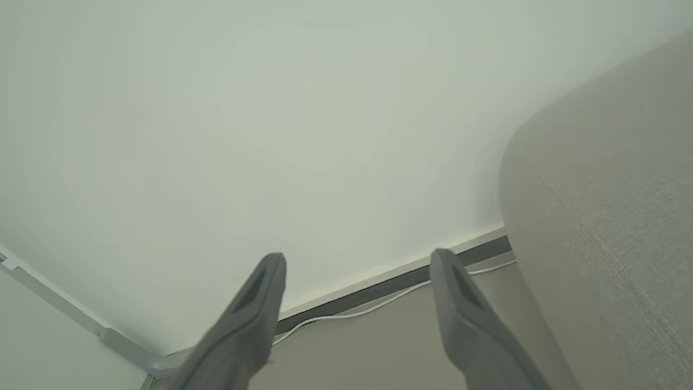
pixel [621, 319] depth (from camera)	22.8 cm
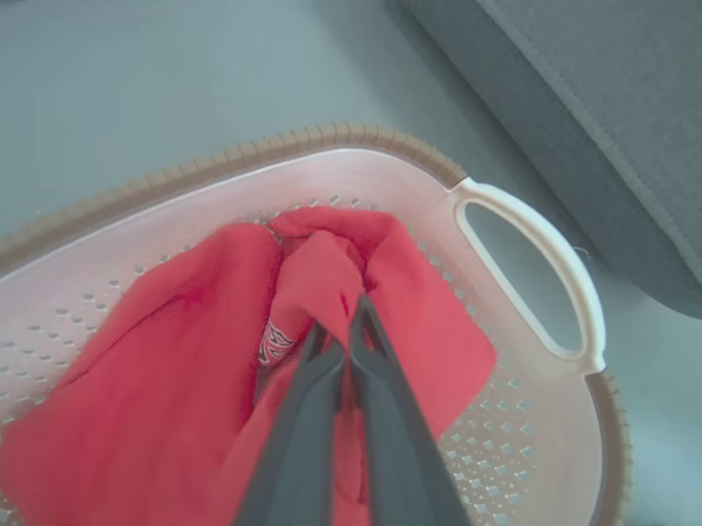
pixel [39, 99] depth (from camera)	30.9 cm
